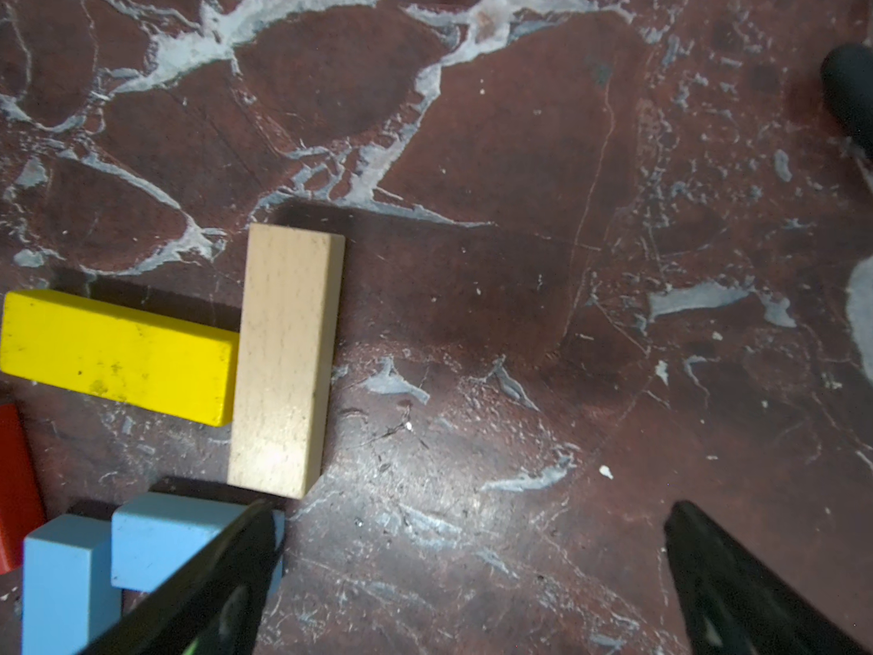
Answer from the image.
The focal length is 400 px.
Shift needed to aim at the yellow bar near (98, 349), excluding any forward motion, in cm? Round it. 14 cm to the left, 1 cm up.
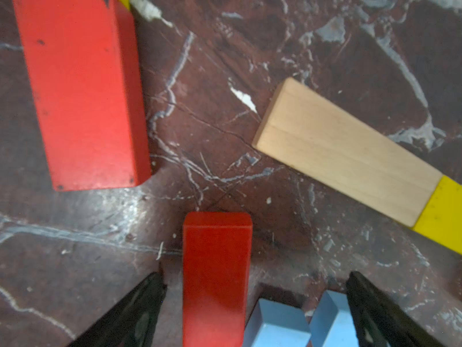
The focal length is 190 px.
Shift needed to aim at the yellow bar near (459, 219), excluding any forward motion, in cm? Round it. 11 cm to the right, 2 cm up.
